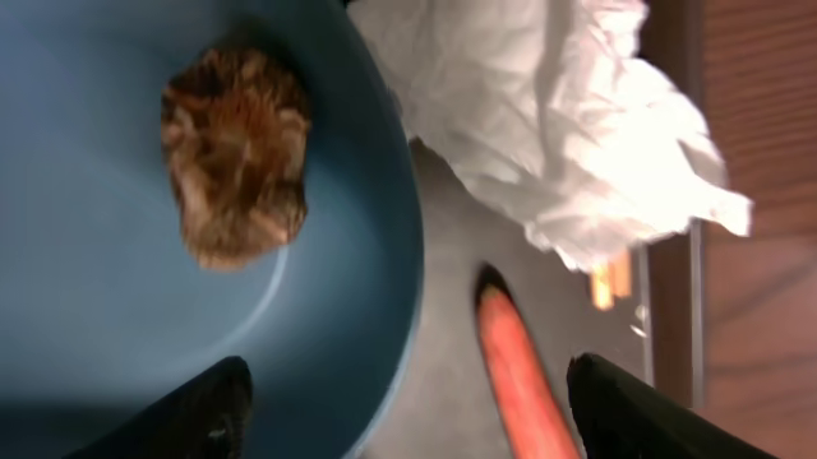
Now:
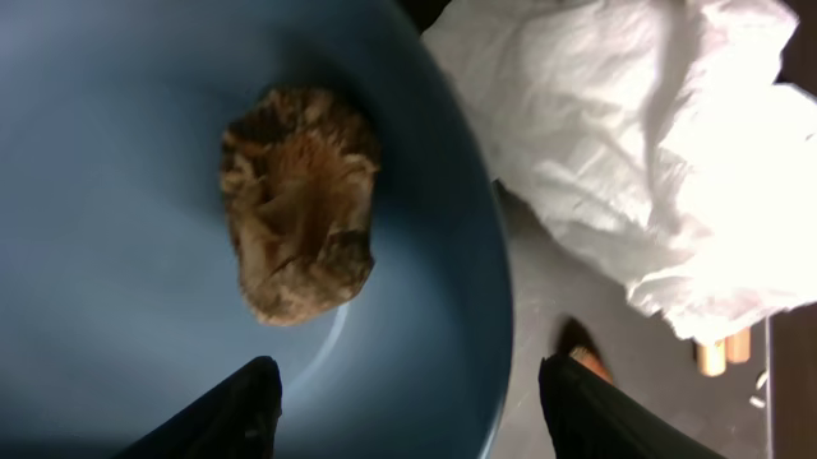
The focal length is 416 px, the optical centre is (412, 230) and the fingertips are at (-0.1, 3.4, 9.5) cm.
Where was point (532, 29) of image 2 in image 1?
[443, 7]
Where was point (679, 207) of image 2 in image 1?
[565, 158]
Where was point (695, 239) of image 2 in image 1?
[577, 185]
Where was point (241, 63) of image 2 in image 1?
[179, 24]
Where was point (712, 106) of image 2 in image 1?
[586, 74]
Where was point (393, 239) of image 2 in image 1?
[326, 191]
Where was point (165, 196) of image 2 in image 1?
[104, 152]
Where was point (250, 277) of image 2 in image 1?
[193, 221]
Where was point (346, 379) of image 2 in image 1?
[287, 322]
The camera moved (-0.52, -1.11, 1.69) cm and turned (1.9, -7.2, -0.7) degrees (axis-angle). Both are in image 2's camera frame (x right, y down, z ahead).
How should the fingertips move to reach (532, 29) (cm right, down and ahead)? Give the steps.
Match in image 1: (443, 7)
Lens distortion: small
Without the rotation = (443, 7) rotated by (-1.9, 7.2, 0.7) degrees = (498, 21)
Shift in x = 498 − 532 = -34 px
Pixels from centre = 498 − 412 = 86 px
Depth = (focal length × move right − pixels from centre × move ahead) / shift = (416 × (-0.52) − 86 × 1.69) / (-34) = (-216.32 − 145.34) / (-34) = -361.66 / (-34) = 10.6 cm
Right of the camera = (x − centre x) × depth / focal length = (532 − 412) × 10.6 / 416 = 3.1 cm
Down from the camera = (y − centre y) × depth / focal length = (29 − 230) × 10.6 / 416 = -5.1 cm
From the fingertips = (right, down, depth) − fingertips = (3.1, -5.1, 10.6) − (-0.1, 3.4, 9.5) = (3.2, -8.5, 1.1) cm
Is that point where the fingertips would close? no
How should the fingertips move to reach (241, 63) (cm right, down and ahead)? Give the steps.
Match in image 1: (179, 24)
Lens distortion: small, but there's too little parallax to triangulate reliably
Depth ≈ 10.9 cm
Right of the camera = (x − centre x) × depth / focal length = (241 − 412) × 10.9 / 416 = -4.5 cm
Down from the camera = (y − centre y) × depth / focal length = (63 − 230) × 10.9 / 416 = -4.4 cm
From the fingertips = (right, down, depth) − fingertips = (-4.5, -4.4, 10.9) − (-0.1, 3.4, 9.5) = (-4.4, -7.8, 1.4) cm
Is that point where the fingertips would close? no
